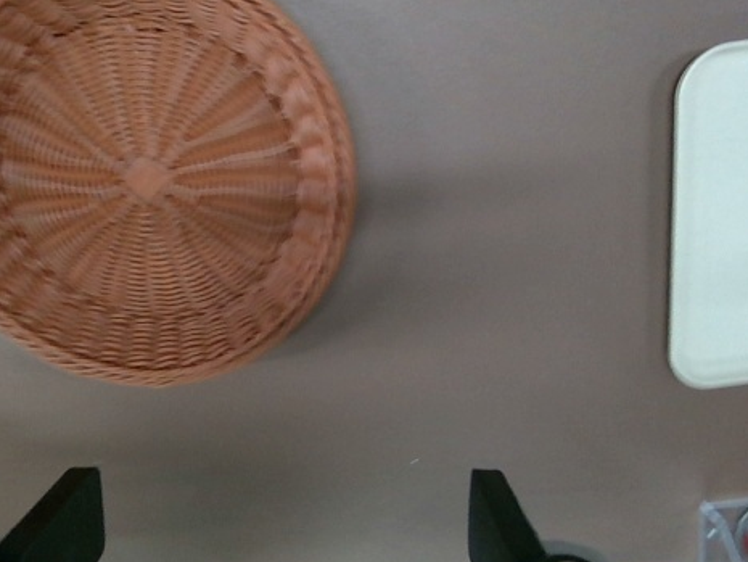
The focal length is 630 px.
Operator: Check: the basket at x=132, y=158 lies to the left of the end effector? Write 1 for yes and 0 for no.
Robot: 1
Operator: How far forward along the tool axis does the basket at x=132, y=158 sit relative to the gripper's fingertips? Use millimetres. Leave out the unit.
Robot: 307
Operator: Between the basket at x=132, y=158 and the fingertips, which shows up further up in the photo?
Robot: the basket at x=132, y=158
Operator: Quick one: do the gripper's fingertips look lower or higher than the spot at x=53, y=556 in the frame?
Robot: higher
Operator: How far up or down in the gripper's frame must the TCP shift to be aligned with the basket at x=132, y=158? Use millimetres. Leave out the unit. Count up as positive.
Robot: 90
